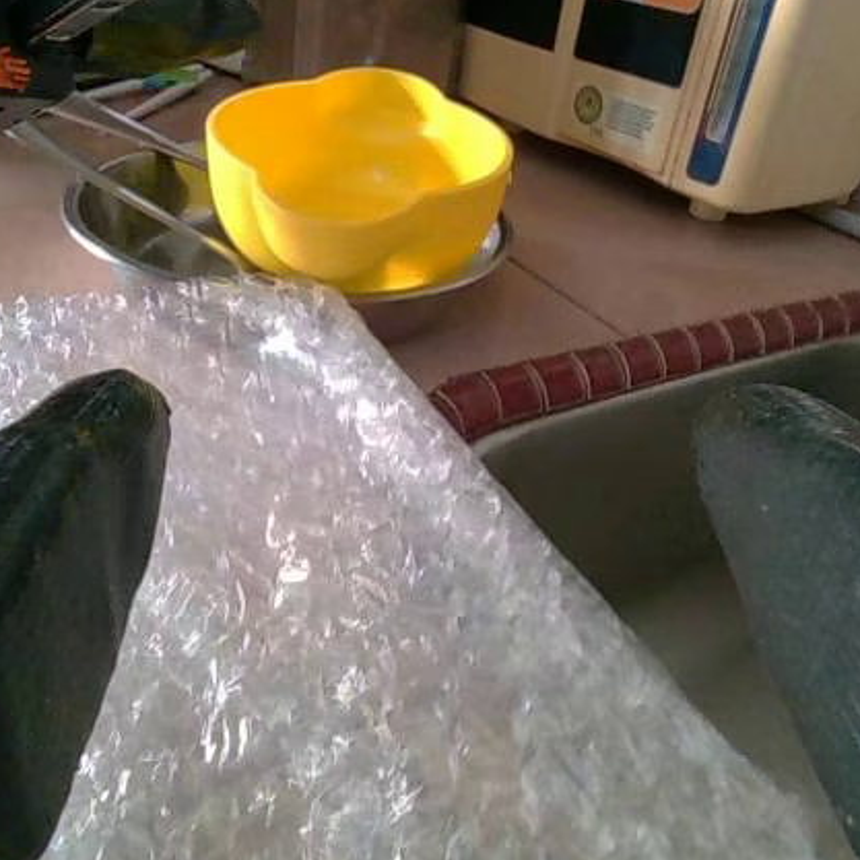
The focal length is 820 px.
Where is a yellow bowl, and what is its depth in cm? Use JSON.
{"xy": [357, 180], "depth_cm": 33.1}
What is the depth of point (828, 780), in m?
0.07
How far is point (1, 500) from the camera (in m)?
0.07
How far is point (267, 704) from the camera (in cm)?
12.9
